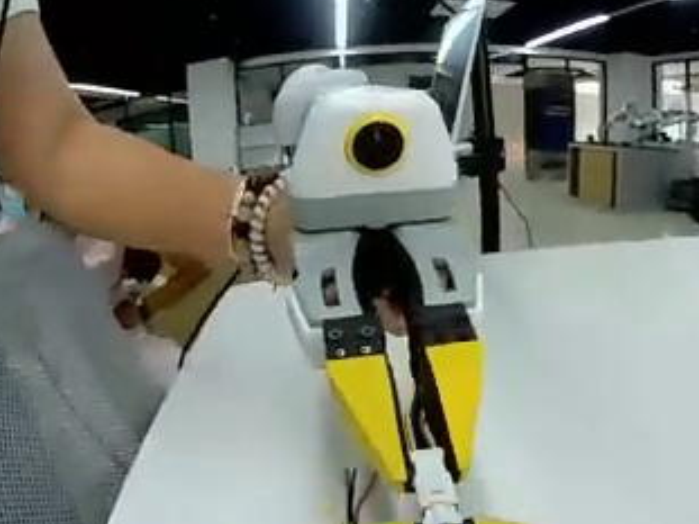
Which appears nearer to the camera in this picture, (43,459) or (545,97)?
(43,459)

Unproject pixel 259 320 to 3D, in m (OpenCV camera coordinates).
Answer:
(-0.098, 0.061, 0.509)

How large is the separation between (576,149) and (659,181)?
106.8 centimetres

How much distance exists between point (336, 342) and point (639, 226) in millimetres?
4683

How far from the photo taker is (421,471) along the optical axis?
0.13 metres

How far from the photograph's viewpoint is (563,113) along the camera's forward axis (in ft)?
18.43

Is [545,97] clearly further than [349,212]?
Yes

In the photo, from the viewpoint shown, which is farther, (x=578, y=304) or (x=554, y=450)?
(x=578, y=304)

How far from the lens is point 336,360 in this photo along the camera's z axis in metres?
0.17

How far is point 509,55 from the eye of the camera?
18.640ft

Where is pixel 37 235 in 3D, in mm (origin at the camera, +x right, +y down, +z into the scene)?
(-245, -28, 312)

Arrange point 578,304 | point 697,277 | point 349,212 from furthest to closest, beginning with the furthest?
1. point 697,277
2. point 578,304
3. point 349,212

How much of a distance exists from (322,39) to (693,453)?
21.938ft

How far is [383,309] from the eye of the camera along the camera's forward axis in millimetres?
237

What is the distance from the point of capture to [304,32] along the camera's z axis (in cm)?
584.2

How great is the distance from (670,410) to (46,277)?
0.45 meters

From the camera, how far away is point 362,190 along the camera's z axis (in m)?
0.22

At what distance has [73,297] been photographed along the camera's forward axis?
1.061ft

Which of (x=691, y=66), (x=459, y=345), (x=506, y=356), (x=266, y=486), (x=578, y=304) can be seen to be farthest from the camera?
(x=691, y=66)

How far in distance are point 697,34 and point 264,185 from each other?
728.9cm

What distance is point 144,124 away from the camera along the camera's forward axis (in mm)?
6193

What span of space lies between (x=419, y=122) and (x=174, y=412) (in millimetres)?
276

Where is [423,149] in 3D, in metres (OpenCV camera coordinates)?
(0.033, -0.052, 0.212)
